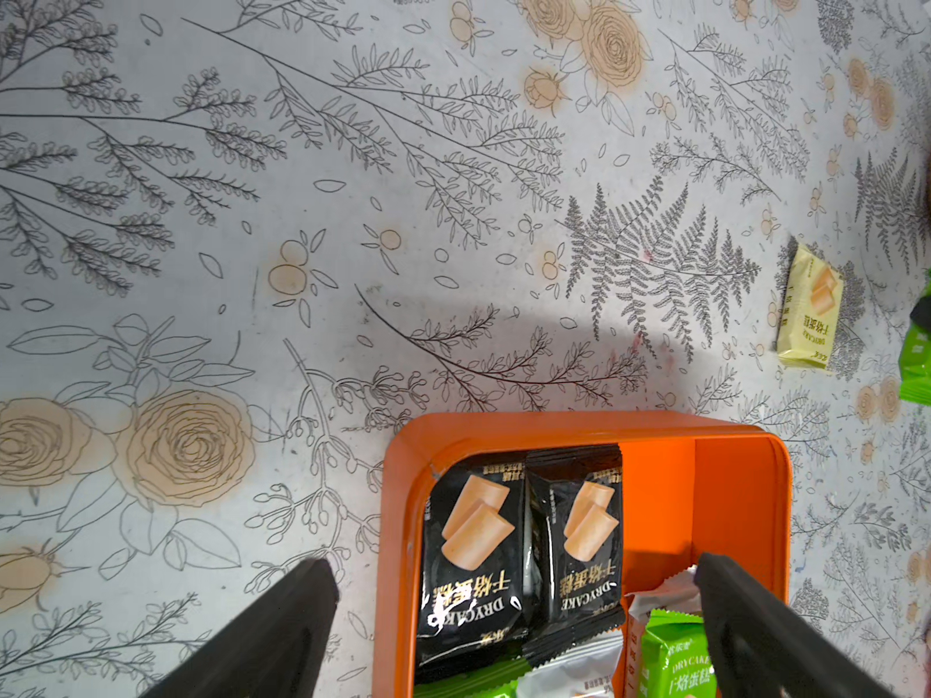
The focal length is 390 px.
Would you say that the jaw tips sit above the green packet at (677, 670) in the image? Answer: yes
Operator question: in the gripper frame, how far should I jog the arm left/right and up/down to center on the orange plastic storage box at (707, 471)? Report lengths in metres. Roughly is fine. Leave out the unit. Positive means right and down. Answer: (+0.12, +0.08)
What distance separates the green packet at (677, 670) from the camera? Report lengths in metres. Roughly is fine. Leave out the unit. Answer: 0.20
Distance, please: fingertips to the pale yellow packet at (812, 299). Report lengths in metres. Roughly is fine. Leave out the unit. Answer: 0.29
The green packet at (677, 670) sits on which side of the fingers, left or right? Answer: right
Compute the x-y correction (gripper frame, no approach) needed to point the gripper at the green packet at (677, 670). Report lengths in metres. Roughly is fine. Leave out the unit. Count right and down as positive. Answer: (+0.09, +0.14)
